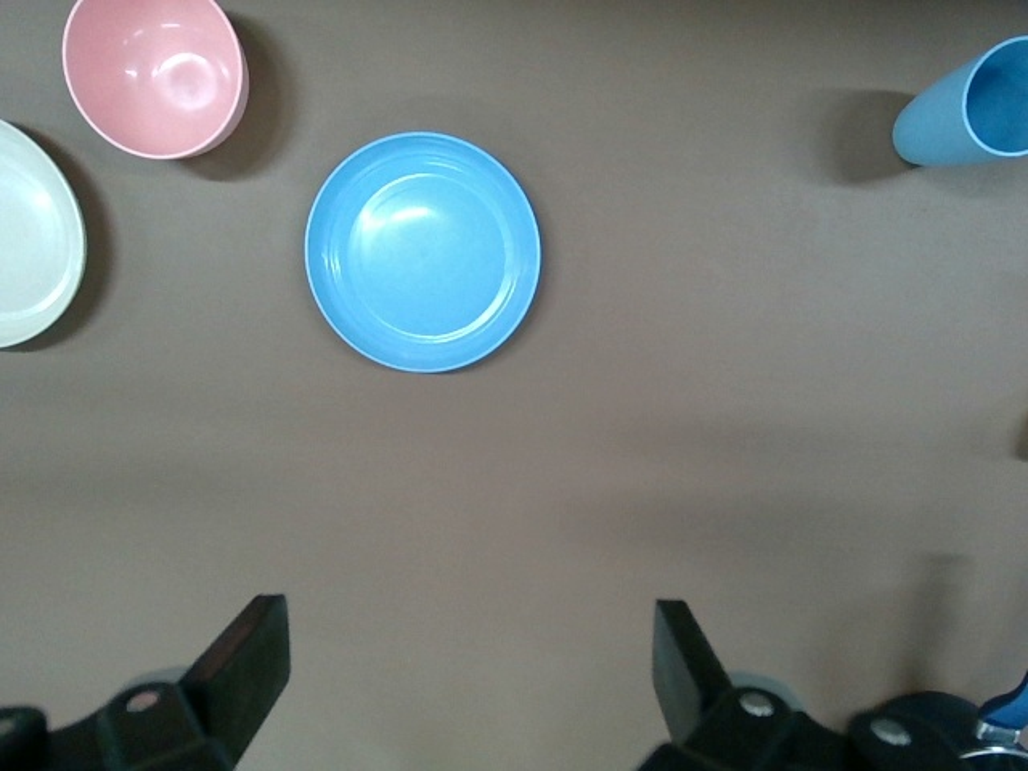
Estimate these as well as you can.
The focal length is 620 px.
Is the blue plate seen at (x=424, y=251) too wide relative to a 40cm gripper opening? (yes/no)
No.

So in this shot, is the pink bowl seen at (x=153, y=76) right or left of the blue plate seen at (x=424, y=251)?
Left.

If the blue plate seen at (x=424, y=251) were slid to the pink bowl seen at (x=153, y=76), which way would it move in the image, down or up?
Up.

